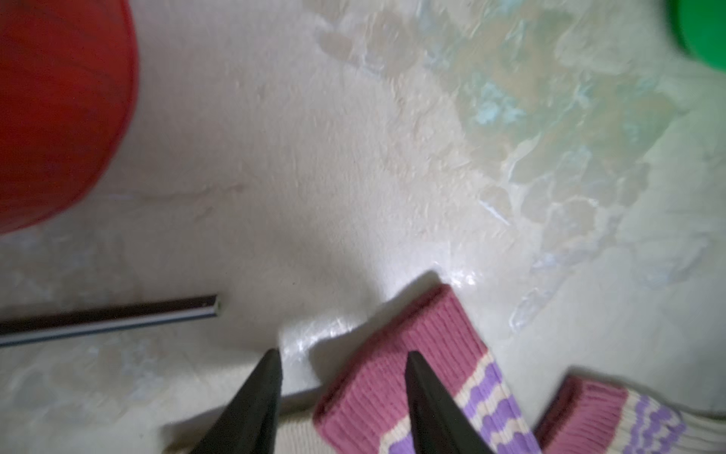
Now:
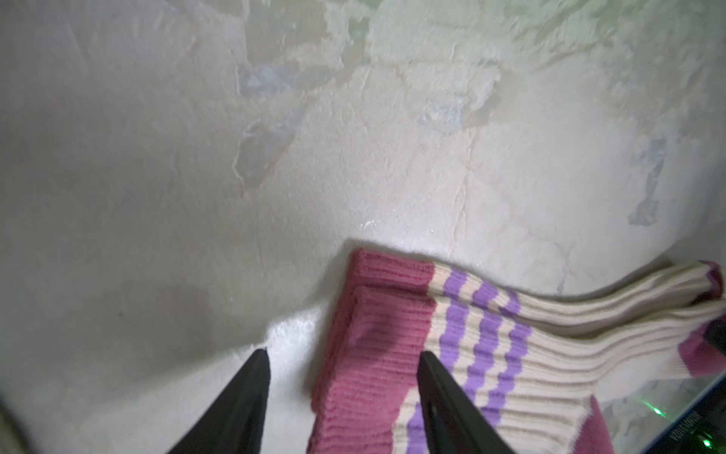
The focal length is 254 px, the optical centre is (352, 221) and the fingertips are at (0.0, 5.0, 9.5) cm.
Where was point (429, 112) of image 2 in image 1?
[646, 275]
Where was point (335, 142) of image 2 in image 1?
[577, 299]
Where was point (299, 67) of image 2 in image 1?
[569, 251]
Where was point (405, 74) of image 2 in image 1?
[637, 249]
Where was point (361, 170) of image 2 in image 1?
[588, 318]
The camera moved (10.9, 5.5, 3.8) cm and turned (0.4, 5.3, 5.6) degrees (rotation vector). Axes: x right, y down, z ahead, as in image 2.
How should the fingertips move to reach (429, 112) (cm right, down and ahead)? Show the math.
Match in image 1: (646, 275)
Lens distortion: small
Without the rotation = (646, 275) rotated by (-0.4, -5.3, -5.6) degrees = (600, 246)
Disparity in x = 600 - 429 = 171 px
Pixels from centre = 600 - 352 = 248 px
Depth = (focal length * move right - pixels from centre * move ahead) / disparity = (254 * 10.9 - 248 * 3.8) / 171 = (2768.6 - 942.4) / 171 = 1826.2 / 171 = 10.7 cm
Right of the camera ~ 3.2 cm
Down from the camera ~ -4.3 cm
Offset = (right, down, depth) - fingertips = (3.2, -4.3, 10.7) - (0.0, 5.0, 9.5) = (3.2, -9.3, 1.2) cm
Between the fingers? no
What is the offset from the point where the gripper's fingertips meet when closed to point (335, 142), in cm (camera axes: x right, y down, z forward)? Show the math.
Match in image 1: (577, 299)
Lens distortion: small
Without the rotation = (577, 299) rotated by (-0.4, -5.3, -5.6) degrees = (544, 275)
Disparity in x = 544 - 335 = 209 px
Pixels from centre = 544 - 352 = 192 px
Depth = (focal length * move right - pixels from centre * move ahead) / disparity = (254 * 10.9 - 192 * 3.8) / 209 = (2768.6 - 729.6) / 209 = 2039 / 209 = 9.8 cm
Right of the camera ~ -0.6 cm
Down from the camera ~ -2.8 cm
Offset = (right, down, depth) - fingertips = (-0.6, -2.8, 9.8) - (0.0, 5.0, 9.5) = (-0.6, -7.8, 0.3) cm
Between the fingers? no
